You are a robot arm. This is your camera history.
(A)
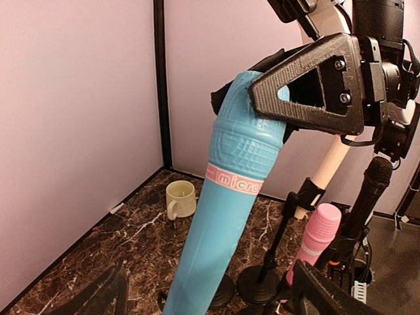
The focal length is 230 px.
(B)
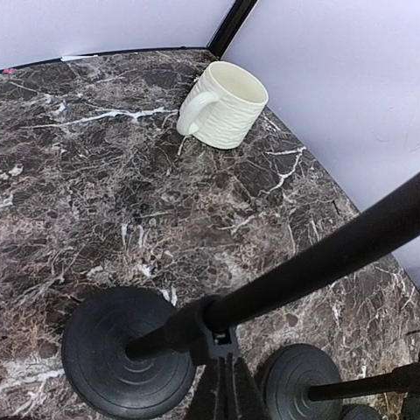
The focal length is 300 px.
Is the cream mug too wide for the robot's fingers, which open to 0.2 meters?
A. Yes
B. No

B

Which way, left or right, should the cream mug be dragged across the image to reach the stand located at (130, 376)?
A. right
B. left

B

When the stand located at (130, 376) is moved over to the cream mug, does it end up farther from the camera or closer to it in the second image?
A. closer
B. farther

B

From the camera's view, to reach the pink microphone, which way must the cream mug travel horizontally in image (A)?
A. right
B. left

A

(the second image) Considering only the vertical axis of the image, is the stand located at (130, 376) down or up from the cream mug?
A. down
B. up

A

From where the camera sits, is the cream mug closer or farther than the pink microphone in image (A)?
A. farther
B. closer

A

